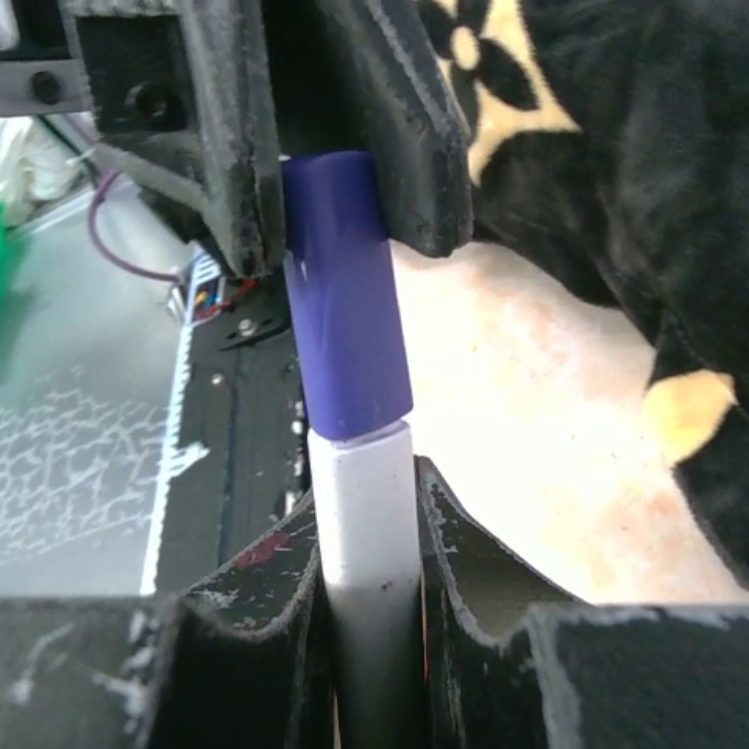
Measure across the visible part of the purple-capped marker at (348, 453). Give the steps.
True span ≈ 1.2 cm
Edge pixels: (310, 458), (410, 446)
Span in the image = √((410 − 310)² + (458 − 446)²) = 101 px
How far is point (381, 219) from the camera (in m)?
0.075
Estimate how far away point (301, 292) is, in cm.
7.3
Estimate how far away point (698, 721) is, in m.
0.031
